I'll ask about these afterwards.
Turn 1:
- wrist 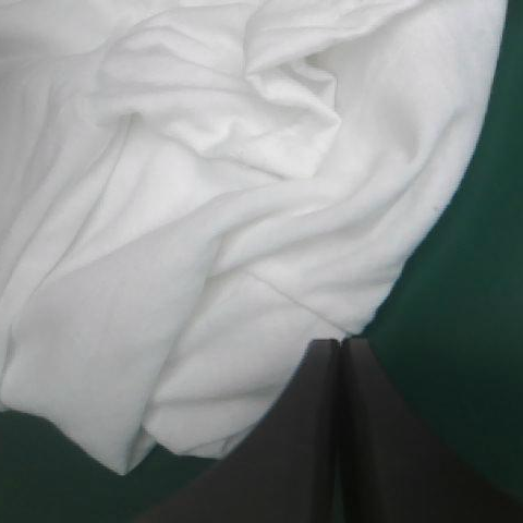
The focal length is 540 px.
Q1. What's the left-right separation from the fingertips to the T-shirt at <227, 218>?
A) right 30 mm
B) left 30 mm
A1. B

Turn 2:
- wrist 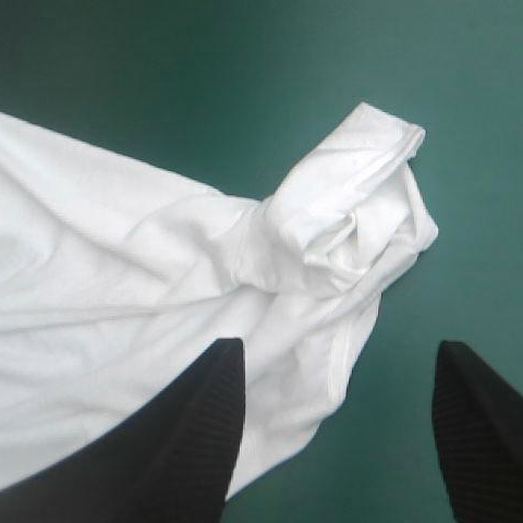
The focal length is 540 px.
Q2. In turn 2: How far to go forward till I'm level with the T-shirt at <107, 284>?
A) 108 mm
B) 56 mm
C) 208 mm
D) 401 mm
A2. C

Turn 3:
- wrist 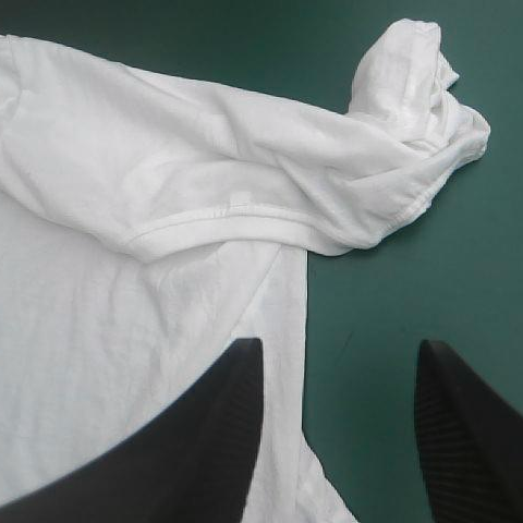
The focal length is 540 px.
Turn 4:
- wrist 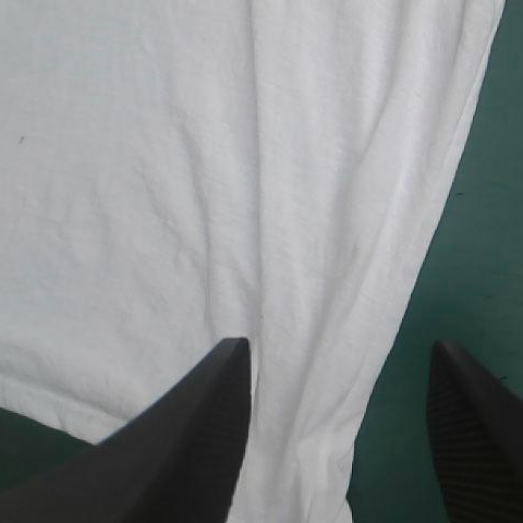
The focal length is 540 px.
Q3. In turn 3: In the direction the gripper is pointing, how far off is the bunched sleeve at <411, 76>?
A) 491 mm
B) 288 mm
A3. B

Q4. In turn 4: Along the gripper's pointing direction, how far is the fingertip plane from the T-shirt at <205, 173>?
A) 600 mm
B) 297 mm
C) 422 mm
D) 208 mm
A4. D

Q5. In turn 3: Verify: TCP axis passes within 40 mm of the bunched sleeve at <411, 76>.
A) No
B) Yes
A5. A

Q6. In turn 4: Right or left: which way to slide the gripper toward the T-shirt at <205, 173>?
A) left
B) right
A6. A

